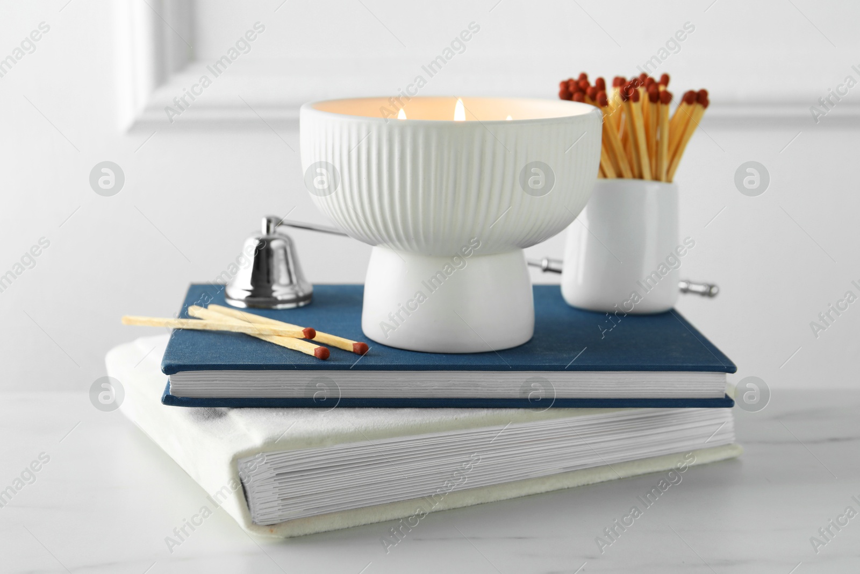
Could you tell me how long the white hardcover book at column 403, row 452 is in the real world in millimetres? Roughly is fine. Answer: 231 millimeters
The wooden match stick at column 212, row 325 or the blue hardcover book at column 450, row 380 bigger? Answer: The blue hardcover book
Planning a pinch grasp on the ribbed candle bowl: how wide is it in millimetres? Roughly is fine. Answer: 100 millimeters
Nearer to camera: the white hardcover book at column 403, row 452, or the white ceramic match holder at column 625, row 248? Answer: The white hardcover book
